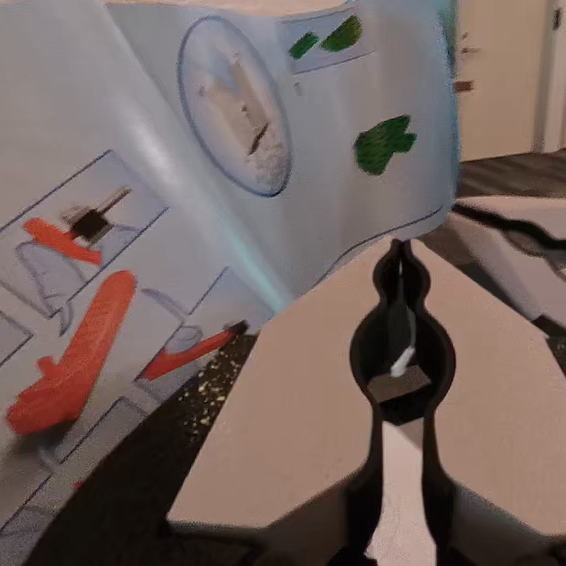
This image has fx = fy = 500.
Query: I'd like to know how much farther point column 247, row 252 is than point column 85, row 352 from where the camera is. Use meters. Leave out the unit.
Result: 0.057
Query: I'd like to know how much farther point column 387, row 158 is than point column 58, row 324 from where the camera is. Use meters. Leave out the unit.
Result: 0.111
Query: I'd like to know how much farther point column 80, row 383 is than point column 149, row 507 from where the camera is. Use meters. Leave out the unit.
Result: 0.066
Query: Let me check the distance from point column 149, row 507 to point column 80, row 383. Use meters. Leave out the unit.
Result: 0.073
